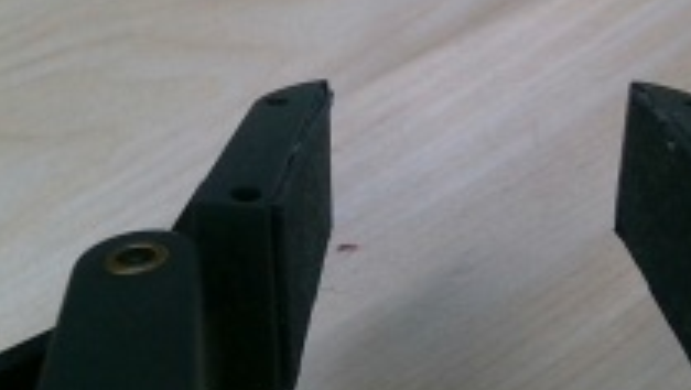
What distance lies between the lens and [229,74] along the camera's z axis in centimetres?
16.7

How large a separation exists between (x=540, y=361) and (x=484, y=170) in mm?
42

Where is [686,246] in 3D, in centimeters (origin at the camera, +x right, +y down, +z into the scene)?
(4.1, 0.6, 8.3)

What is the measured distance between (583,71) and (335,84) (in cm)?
5.8

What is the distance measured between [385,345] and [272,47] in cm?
7.5

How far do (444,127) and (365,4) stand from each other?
0.040 metres

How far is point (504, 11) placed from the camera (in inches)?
6.75

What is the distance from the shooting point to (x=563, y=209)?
14.5cm

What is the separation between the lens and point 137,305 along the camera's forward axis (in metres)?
0.065

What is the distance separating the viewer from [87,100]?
0.544 ft

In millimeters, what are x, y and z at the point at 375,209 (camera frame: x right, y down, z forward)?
(7, 3, 149)

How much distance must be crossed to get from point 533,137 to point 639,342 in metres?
0.048

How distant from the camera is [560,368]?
0.129m

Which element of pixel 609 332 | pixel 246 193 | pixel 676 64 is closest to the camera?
pixel 246 193

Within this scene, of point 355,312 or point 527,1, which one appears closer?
point 355,312

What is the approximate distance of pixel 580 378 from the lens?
128 mm

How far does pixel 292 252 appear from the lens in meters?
0.081

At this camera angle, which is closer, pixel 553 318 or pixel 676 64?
pixel 553 318

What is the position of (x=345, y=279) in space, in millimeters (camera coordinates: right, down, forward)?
(0, 16, 142)

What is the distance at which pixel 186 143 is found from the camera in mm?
159

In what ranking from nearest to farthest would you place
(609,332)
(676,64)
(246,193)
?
1. (246,193)
2. (609,332)
3. (676,64)

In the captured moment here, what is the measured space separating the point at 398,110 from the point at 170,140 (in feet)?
0.163
